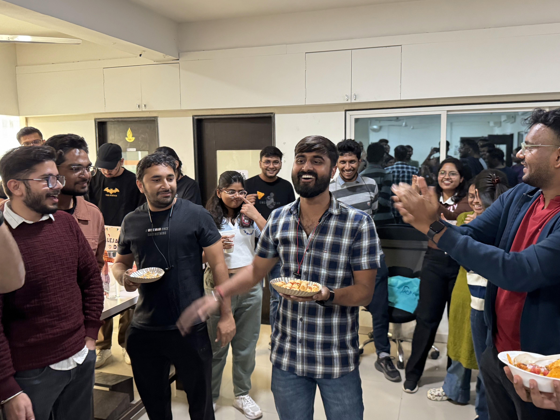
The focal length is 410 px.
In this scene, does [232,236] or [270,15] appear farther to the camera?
[270,15]

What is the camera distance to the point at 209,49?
14.9 ft

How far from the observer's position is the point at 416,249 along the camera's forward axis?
4.09m

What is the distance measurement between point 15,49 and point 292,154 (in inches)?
152

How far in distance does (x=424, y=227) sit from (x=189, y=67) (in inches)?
155

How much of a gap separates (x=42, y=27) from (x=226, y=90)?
2.04 metres

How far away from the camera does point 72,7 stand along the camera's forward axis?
3.41 meters

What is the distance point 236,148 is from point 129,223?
280cm

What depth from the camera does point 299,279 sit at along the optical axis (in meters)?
1.74

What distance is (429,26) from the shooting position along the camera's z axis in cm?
385

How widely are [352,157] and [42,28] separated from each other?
12.2 ft

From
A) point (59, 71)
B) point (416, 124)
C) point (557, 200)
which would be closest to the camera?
point (557, 200)

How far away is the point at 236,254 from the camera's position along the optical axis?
2.80 metres

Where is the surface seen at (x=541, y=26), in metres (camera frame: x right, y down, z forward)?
(2.29, -1.60, 3.48)

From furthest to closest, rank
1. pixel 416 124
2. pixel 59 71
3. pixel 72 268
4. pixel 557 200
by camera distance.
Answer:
pixel 59 71 → pixel 416 124 → pixel 72 268 → pixel 557 200

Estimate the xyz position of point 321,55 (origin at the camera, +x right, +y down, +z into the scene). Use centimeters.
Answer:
(42, -157, 412)

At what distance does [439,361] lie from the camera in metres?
3.51

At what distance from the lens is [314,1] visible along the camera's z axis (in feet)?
12.8

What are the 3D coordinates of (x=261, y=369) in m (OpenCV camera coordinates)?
(-0.15, 1.29, 3.37)

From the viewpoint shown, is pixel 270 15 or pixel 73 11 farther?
pixel 270 15

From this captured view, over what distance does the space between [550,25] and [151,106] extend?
13.4 feet

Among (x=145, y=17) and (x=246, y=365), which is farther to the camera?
(x=145, y=17)

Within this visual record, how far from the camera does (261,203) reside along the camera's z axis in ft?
12.1
